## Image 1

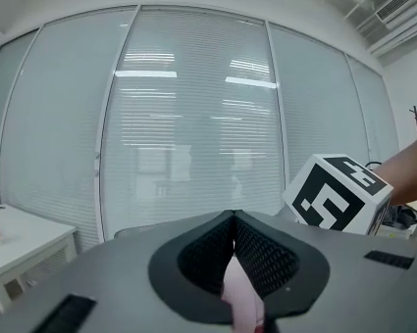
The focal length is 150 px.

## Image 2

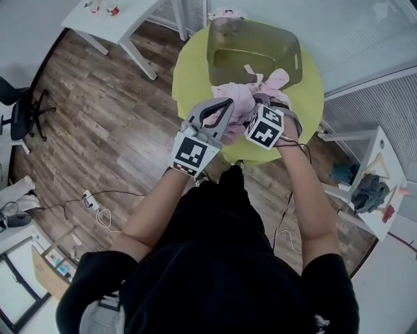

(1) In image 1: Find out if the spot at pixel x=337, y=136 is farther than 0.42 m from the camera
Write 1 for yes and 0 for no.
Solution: 1
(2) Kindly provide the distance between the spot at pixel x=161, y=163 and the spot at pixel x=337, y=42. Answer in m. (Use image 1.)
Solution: 2.225 m
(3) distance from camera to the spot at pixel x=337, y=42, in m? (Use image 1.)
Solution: 0.937 m
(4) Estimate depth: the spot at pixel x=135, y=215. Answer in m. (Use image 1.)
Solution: 0.800 m
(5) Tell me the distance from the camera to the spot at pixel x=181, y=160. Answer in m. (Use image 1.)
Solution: 0.818 m
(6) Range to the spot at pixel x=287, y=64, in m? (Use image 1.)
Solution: 0.868 m
